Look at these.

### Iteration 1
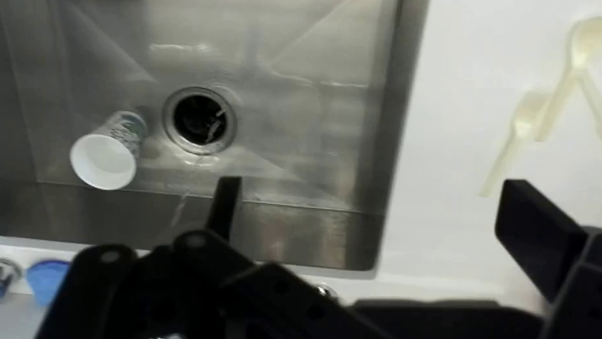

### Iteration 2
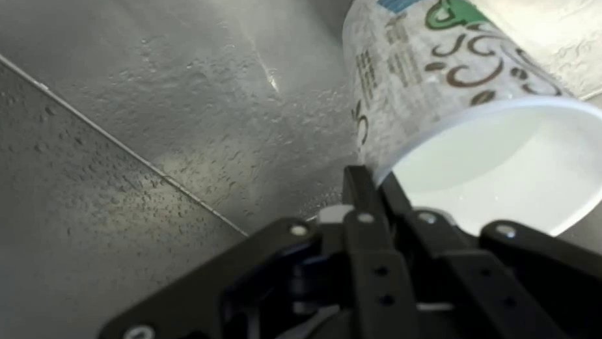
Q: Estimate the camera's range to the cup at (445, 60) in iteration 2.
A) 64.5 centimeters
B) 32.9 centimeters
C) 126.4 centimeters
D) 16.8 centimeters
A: D
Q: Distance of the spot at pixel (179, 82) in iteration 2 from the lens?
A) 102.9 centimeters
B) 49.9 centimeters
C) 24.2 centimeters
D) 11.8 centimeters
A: C

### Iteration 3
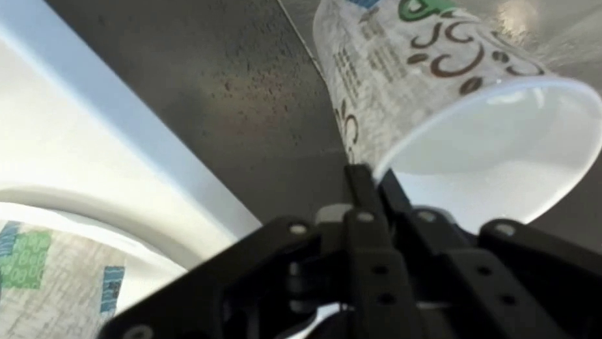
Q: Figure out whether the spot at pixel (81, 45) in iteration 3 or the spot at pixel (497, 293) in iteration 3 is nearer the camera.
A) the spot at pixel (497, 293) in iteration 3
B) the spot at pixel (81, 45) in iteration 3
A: A
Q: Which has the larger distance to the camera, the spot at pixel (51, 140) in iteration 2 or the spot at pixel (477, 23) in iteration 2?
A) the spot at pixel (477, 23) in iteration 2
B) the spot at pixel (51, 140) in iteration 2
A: B

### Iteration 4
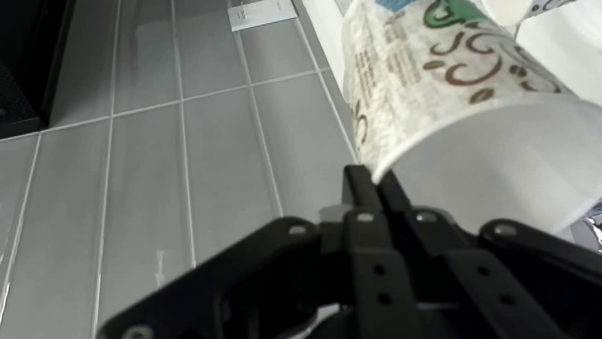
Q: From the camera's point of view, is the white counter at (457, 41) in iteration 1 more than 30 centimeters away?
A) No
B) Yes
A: B
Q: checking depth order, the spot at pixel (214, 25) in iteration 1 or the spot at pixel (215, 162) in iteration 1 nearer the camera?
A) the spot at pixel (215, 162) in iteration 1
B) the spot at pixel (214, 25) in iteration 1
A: B
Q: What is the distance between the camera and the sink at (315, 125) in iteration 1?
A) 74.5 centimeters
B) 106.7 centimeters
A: A
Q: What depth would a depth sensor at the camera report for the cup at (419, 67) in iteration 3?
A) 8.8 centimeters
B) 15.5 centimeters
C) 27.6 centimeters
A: B
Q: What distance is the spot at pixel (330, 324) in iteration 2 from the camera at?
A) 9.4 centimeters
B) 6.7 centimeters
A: A
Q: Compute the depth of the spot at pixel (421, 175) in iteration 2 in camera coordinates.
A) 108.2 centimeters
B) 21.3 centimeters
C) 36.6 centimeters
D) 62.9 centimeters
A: B
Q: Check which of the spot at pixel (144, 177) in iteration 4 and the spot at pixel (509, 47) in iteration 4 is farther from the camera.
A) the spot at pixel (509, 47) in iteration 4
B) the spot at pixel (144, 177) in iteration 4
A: B
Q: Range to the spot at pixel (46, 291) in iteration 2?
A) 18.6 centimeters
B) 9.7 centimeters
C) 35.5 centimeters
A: A
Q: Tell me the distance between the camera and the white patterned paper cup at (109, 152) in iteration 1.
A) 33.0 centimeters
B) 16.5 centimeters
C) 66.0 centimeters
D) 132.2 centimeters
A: C
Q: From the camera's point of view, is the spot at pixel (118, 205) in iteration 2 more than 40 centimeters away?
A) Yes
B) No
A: B
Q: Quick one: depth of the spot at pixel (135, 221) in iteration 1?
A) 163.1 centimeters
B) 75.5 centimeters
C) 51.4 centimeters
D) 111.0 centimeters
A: B
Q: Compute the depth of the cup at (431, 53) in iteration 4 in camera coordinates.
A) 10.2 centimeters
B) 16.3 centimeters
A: B
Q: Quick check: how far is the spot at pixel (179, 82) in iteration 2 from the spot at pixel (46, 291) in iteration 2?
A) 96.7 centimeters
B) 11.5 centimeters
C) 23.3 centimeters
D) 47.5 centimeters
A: B
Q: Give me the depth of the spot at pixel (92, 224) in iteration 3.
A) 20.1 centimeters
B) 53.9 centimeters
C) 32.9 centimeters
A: A
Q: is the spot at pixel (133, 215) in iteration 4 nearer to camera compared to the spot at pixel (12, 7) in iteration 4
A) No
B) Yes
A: B
